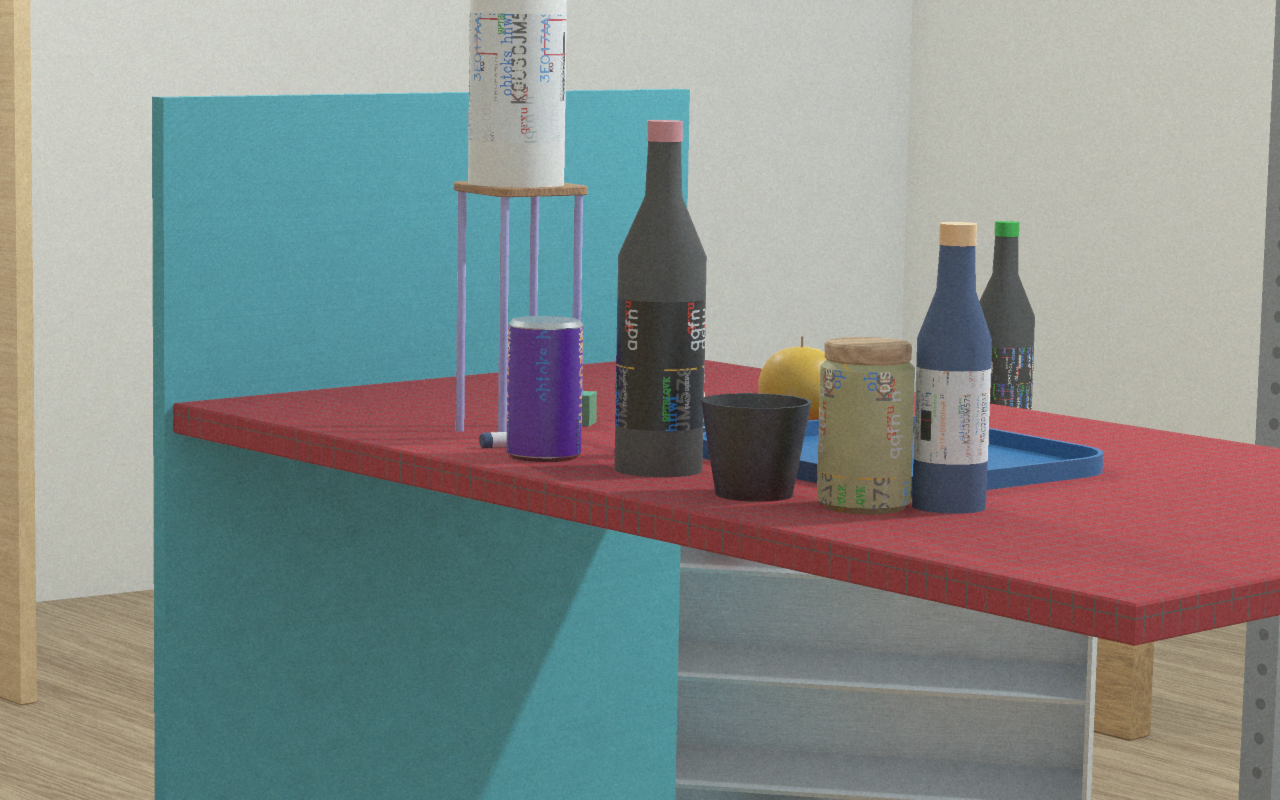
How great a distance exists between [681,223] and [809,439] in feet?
1.025

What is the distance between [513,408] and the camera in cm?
265.6

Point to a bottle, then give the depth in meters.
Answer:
(952, 385), 2.420 meters

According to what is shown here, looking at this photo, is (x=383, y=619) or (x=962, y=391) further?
(x=383, y=619)

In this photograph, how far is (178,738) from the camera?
3.019m

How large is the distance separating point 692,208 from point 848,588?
3124 millimetres

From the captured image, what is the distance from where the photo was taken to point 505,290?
2.735m

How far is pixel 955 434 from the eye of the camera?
2425 millimetres

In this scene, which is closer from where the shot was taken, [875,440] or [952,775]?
[875,440]

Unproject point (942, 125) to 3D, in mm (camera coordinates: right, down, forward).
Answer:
(720, -653, 7215)

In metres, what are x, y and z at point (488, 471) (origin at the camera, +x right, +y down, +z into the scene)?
(-0.130, 0.062, 2.611)

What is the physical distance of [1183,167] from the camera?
6.562m

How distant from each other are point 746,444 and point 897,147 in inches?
193.76

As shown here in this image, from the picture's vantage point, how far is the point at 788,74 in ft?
23.278

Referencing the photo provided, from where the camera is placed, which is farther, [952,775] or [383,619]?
[952,775]

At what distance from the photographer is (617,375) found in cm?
259.9

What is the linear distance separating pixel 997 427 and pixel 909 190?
14.650ft

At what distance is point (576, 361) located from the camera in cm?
265.2
